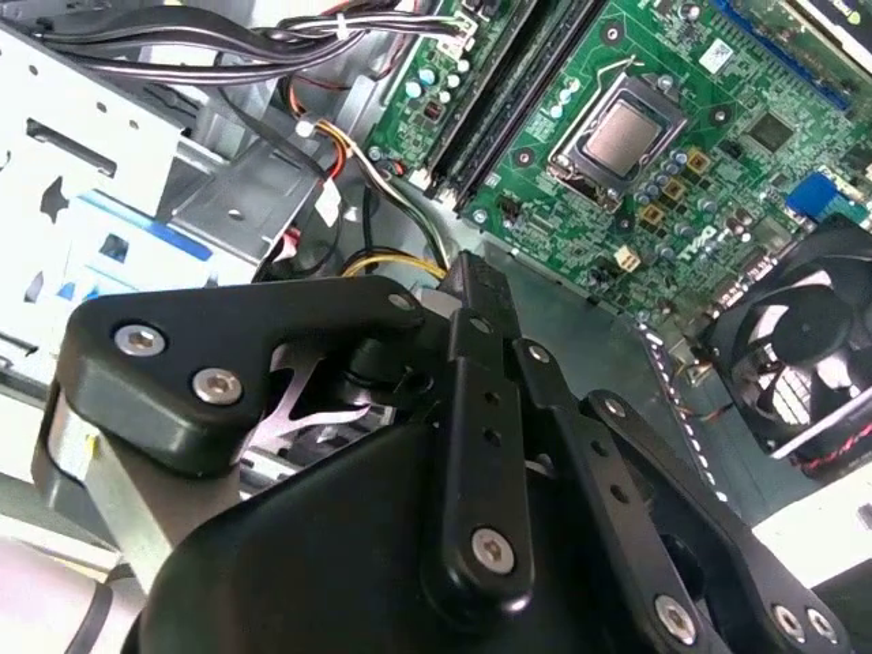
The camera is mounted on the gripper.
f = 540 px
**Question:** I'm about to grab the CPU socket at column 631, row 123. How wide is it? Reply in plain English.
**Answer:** For the CPU socket at column 631, row 123, the width is 5 cm.

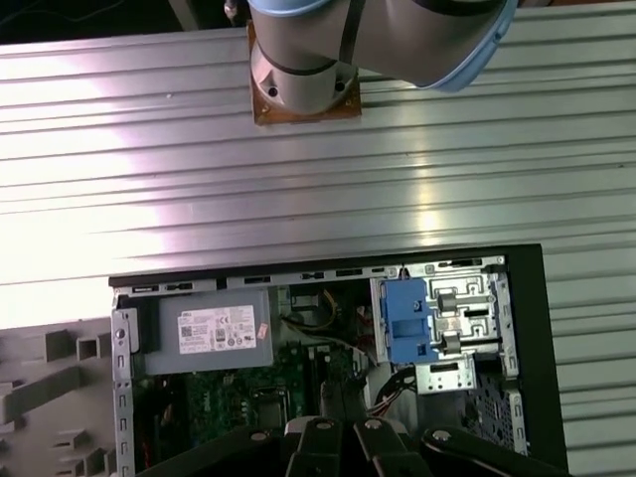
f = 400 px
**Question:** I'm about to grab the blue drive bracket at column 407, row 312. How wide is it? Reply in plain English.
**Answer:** For the blue drive bracket at column 407, row 312, the width is 4 cm.

